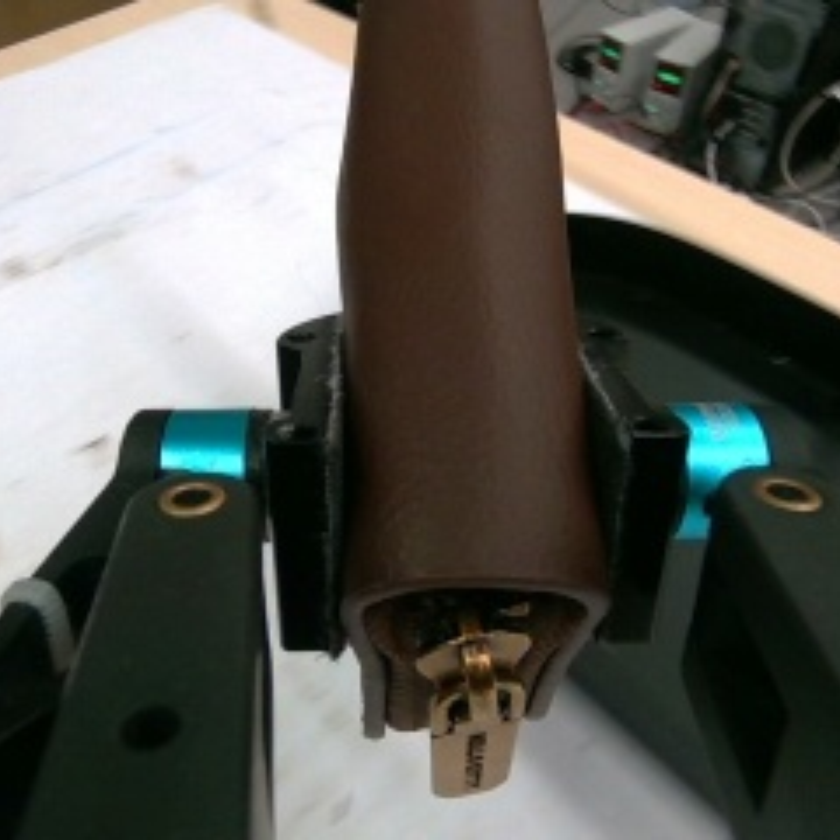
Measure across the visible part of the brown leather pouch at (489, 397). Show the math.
True size: about 3.0 cm
Edges: (349, 399), (584, 397)
Size in pixels = sqrt((584 - 349)^2 + (399 - 397)^2) = 235 px
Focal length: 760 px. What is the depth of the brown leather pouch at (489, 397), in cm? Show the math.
Distance = focal length * true size / size in pixels = 760 * 3.0 / 235 = 9.7 cm
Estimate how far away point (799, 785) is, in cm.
6.0
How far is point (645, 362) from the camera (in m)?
0.283
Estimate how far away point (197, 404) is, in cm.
28.3
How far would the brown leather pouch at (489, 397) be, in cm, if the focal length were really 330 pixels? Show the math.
Distance = focal length * true size / size in pixels = 330 * 3.0 / 235 = 4.2 cm
